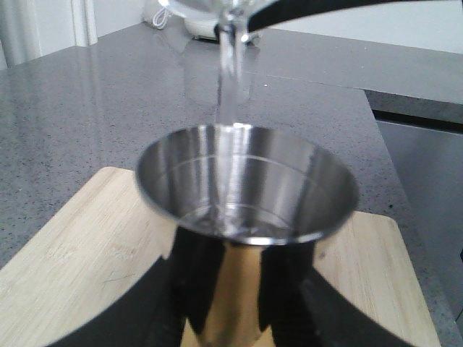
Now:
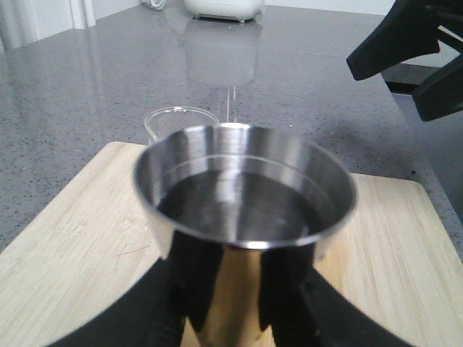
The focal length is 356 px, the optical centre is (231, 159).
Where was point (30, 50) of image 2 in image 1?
[31, 67]
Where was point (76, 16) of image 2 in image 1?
[78, 32]
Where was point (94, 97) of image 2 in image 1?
[91, 118]
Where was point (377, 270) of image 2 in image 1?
hidden
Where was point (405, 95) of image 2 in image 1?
[393, 124]
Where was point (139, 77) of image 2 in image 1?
[136, 99]
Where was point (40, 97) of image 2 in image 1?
[39, 116]
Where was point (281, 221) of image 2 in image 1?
moved
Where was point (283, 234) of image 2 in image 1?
moved
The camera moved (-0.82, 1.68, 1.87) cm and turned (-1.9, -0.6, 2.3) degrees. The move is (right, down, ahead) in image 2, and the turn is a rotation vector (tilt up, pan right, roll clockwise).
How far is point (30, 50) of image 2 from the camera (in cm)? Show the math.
Same point in image 1: (31, 67)
Lens distortion: small
Without the rotation = (31, 67) rotated by (1.9, 0.6, -2.3) degrees = (30, 63)
Shift in y = 63 - 50 = 13 px
Pixels from centre = 63 - 159 = -96 px
Depth = (focal length * move down - pixels from centre * move ahead) / shift = (356 * 1.68 - (-96) * 1.87) / 13 = (598.08 - (-179.52)) / 13 = 777.6 / 13 = 59.8 cm
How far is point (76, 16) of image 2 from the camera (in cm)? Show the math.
Same point in image 1: (78, 32)
Lens distortion: small
Without the rotation = (78, 32) rotated by (1.9, 0.6, -2.3) degrees = (75, 25)
Shift in y = 25 - 16 = 9 px, too small to triangulate
Estimated depth ~ 76.1 cm
